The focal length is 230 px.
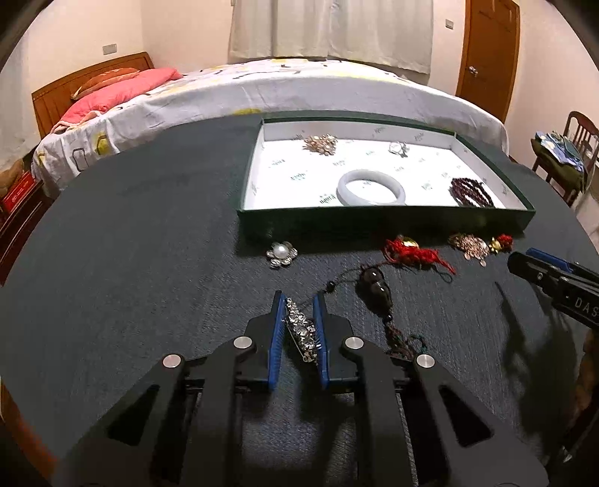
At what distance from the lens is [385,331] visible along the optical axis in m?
0.13

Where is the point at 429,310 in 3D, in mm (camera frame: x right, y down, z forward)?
(90, 47, 136)

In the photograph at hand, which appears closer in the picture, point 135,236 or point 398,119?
point 135,236

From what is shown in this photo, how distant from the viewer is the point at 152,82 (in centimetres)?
91.5

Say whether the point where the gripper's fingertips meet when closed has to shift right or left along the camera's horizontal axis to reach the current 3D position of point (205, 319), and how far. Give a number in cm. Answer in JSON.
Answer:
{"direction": "left", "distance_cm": 6.0}

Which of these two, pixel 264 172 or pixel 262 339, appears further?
pixel 264 172

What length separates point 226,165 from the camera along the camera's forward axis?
10.51 inches

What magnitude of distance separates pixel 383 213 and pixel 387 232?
0.074 feet

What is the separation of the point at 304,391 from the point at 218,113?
62.6 centimetres

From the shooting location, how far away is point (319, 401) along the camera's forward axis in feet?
0.33

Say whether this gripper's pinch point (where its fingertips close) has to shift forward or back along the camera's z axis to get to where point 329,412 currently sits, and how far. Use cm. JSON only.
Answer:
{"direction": "back", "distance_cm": 3.4}

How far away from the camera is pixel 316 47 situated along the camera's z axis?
1.32 metres

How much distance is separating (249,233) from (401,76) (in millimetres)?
2147

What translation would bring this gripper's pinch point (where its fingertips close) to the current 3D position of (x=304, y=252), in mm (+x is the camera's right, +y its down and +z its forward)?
(4, -27, 41)

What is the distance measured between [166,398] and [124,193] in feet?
0.98

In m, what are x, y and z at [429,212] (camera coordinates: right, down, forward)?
(0.100, -0.023, 0.158)

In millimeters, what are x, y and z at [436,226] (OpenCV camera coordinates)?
(115, -14, 170)

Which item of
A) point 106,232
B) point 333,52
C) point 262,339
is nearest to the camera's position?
point 262,339

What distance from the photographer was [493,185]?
0.24 meters

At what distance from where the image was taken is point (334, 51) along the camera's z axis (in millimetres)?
1354

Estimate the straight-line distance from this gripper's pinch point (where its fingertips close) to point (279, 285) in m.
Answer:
0.03

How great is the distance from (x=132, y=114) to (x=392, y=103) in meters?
0.77

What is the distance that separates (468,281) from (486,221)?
7.1 cm

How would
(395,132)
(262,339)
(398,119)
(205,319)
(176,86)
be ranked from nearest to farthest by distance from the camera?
(262,339) → (205,319) → (395,132) → (398,119) → (176,86)

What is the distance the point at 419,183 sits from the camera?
240mm

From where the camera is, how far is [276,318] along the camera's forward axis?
0.09 m

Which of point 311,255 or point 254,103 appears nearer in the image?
point 311,255
